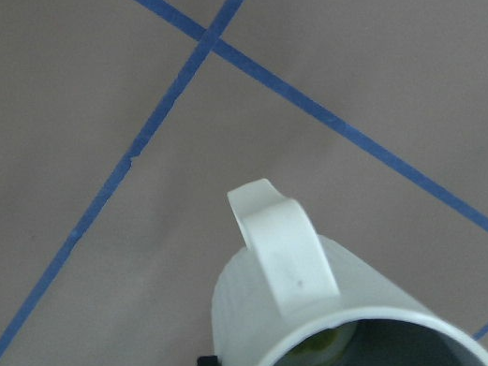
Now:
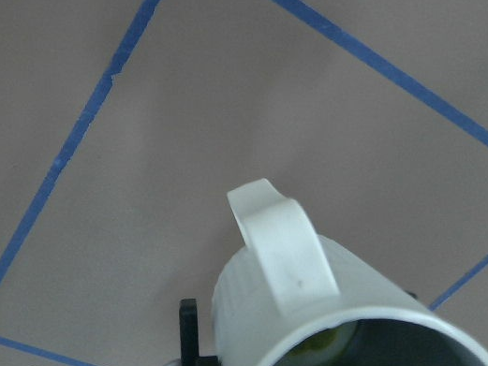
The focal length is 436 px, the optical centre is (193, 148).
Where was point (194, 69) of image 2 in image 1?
[208, 154]
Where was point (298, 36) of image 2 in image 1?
[305, 128]
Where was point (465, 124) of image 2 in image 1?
[459, 208]
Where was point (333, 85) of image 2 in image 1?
[337, 171]
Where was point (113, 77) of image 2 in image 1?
[132, 159]
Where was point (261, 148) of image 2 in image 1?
hidden
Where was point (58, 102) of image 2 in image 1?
[79, 180]
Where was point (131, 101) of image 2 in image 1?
[147, 181]
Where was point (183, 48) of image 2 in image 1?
[198, 135]
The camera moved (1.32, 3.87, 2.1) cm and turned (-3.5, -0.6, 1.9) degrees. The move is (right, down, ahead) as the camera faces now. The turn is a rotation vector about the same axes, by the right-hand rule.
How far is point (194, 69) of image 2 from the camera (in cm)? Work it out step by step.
In image 1: (208, 154)
Lens distortion: small
With the camera's turn undone = (208, 154) rotated by (3.5, 0.6, -1.9) degrees = (212, 127)
Parallax in y = 127 − 69 = 58 px
Pixels from centre = 127 − 148 = -21 px
Depth = (focal length × move down − pixels from centre × move ahead) ÷ parallax = (436 × 3.87 − (-21) × 2.1) ÷ 58 = (1687.32 − (-44.1)) ÷ 58 = 1731.42 ÷ 58 = 29.9 cm
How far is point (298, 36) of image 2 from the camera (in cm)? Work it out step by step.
In image 1: (305, 128)
Lens distortion: small
With the camera's turn undone = (305, 128) rotated by (3.5, 0.6, -1.9) degrees = (309, 97)
Parallax in y = 97 − 36 = 61 px
Pixels from centre = 97 − 148 = -51 px
Depth = (focal length × move down − pixels from centre × move ahead) ÷ parallax = (436 × 3.87 − (-51) × 2.1) ÷ 61 = (1687.32 − (-107.1)) ÷ 61 = 1794.42 ÷ 61 = 29.4 cm
